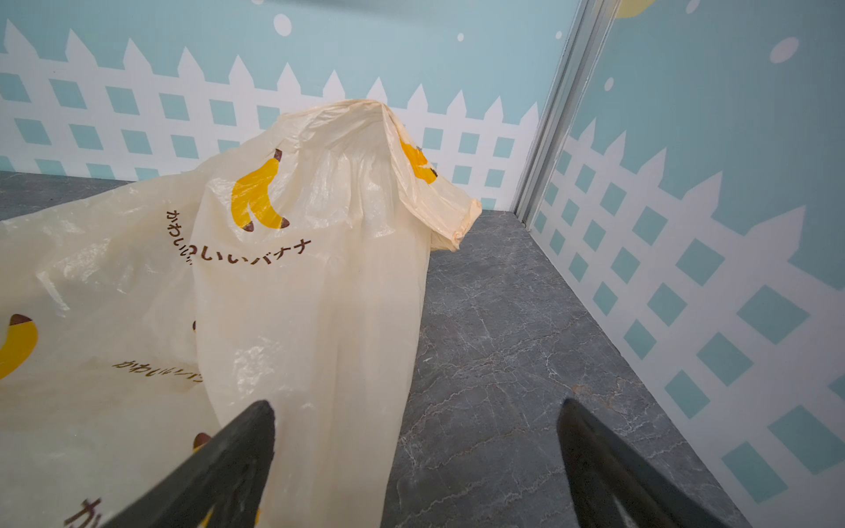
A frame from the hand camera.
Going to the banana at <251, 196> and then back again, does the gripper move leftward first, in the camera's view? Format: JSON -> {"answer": "yes"}
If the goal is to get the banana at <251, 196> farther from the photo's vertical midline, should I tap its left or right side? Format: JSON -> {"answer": "right"}
